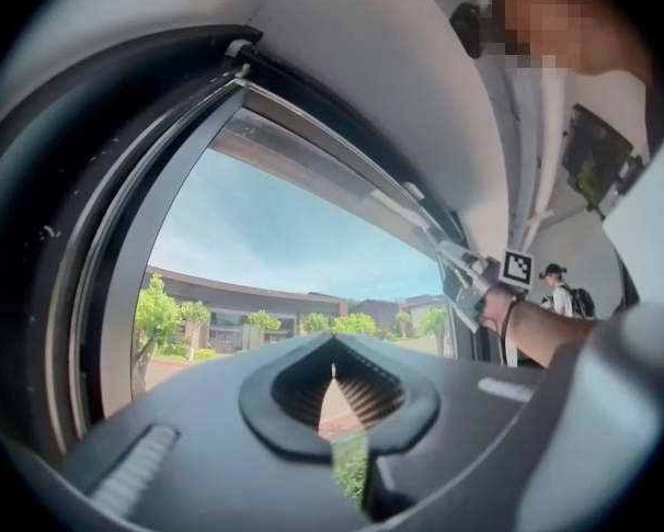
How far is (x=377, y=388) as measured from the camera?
0.071m

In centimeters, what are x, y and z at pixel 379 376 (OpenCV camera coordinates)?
(2.2, 5.2, 6.9)

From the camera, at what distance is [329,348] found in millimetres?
98

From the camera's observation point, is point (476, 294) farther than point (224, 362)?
Yes

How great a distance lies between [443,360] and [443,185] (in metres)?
0.606

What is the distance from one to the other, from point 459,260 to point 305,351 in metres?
0.300

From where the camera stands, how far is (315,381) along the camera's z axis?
0.085 m

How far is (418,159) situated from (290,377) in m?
0.537

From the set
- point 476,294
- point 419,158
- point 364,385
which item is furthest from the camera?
point 419,158

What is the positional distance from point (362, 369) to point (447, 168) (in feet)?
1.904

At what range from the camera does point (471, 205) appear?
1.807 feet

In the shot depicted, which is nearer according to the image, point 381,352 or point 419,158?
point 381,352

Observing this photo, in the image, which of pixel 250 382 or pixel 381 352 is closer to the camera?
pixel 250 382

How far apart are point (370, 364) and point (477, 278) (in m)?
0.271

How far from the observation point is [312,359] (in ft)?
0.276

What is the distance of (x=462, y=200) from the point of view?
52.8 centimetres

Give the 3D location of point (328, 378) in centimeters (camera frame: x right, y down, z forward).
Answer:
(-0.2, 7.4, 9.8)

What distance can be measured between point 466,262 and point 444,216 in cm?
25.8

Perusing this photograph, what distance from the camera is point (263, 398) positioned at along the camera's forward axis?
0.159 feet

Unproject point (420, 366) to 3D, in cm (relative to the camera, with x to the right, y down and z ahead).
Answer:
(4.1, 4.7, 6.6)

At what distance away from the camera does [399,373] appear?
6.3 cm

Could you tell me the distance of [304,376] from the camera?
7.7 centimetres

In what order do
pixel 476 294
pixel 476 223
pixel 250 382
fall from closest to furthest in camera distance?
pixel 250 382 → pixel 476 294 → pixel 476 223
